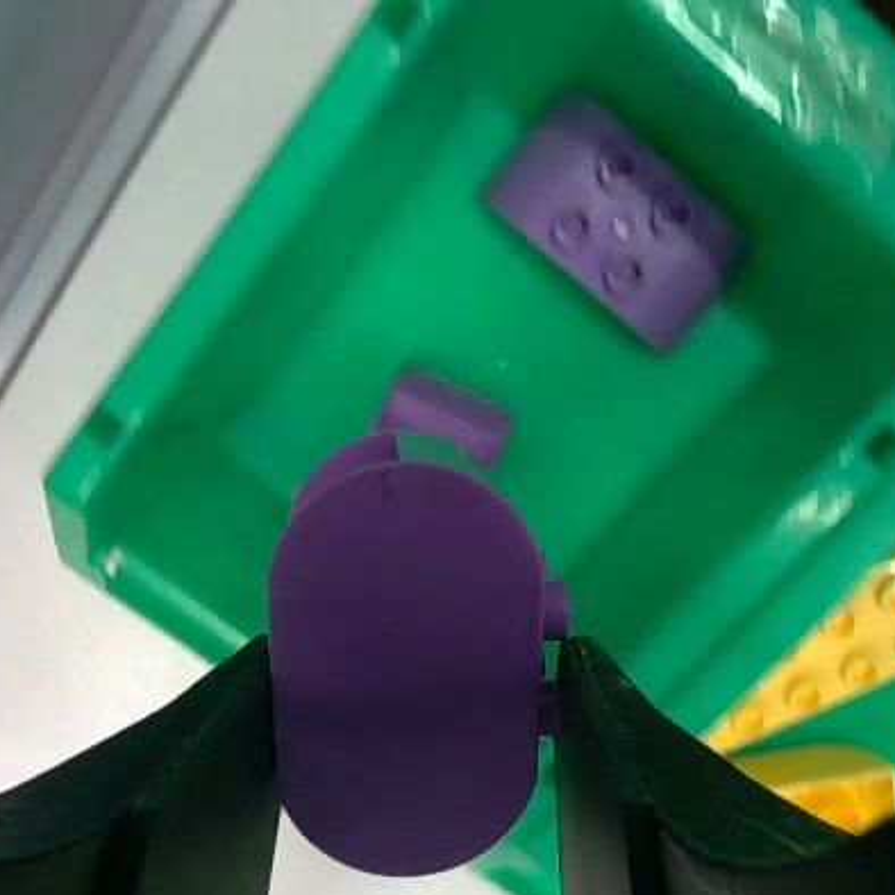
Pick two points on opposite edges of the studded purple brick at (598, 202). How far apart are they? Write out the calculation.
True size ~ 5.7 cm
Opposite edges: (525, 138), (711, 301)
Size in pixels = sqrt((711 - 525)**2 + (301 - 138)**2) = 247 px
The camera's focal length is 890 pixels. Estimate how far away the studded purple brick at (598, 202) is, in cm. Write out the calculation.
Distance from the camera = focal length * true size / size in pixels = 890 * 5.7 / 247 = 20.5 cm
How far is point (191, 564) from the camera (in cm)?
21.9
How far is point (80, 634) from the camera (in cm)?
26.7
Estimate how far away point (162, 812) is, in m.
0.08
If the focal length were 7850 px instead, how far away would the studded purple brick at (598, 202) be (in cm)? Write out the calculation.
Distance from the camera = focal length * true size / size in pixels = 7850 * 5.7 / 247 = 181.2 cm
